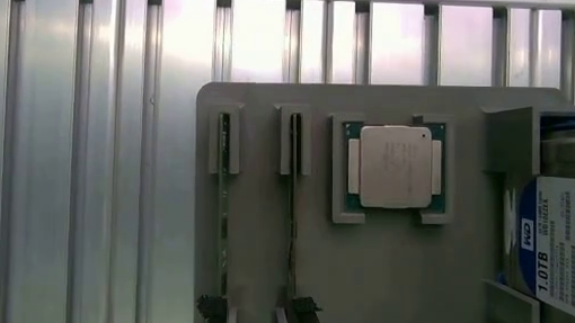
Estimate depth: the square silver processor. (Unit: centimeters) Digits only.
23.1
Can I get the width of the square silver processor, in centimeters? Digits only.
3.7
